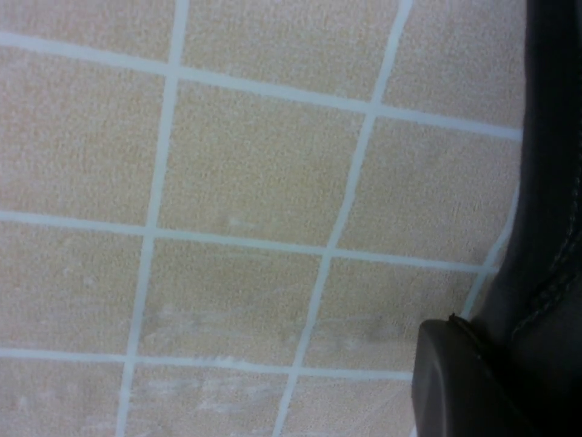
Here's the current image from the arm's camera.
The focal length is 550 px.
depth of the spot at pixel (486, 85) relative to the spot at pixel (156, 30), how much more
Report lengths in inches. Just the number.
1.0

Can you tell how far the spot at pixel (321, 54) is from the camera in inches? Just the number.
5.1

Roughly how far is the spot at pixel (108, 238) from the spot at pixel (486, 85) in the actual scene in inches? Just the number.
4.1

What's the distance to the spot at pixel (108, 238) from the camera position in inches? Just the number.
5.3

In this picture, how far from the camera is the spot at pixel (62, 418) in inches? Just the number.
6.1

